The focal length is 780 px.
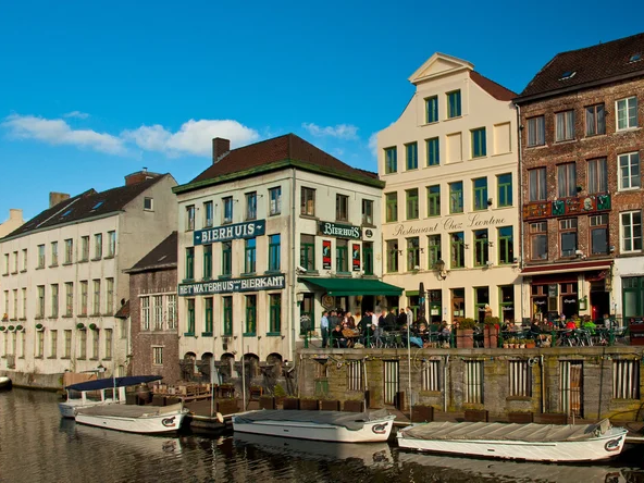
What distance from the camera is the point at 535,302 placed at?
38.6 m

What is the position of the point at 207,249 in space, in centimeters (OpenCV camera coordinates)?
(-663, 47, 4504)

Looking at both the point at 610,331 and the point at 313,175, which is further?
the point at 313,175

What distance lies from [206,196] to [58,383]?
21561 mm

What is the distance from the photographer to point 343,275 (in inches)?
1655

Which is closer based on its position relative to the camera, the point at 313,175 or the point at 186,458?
the point at 186,458

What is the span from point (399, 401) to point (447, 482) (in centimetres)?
1009

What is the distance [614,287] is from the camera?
117 feet

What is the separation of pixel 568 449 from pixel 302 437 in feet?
35.0

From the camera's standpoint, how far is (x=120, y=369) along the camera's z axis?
51.8 m

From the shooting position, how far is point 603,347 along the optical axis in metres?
28.6

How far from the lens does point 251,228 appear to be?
41.8 m

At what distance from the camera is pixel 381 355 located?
34715 millimetres

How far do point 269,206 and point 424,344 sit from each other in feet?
39.1

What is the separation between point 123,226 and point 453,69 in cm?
2472

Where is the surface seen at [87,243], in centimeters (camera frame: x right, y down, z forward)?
(-1703, 12, 5665)

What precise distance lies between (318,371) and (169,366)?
12.9 meters

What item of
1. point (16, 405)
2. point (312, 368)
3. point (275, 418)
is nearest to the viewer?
point (275, 418)

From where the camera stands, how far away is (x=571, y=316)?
36.4m

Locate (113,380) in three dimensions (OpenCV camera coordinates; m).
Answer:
(-10.73, 7.15, 40.17)

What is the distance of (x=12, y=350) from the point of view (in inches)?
2558

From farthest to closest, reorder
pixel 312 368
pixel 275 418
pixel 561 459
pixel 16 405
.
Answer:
1. pixel 16 405
2. pixel 312 368
3. pixel 275 418
4. pixel 561 459

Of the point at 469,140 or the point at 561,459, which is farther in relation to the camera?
the point at 469,140
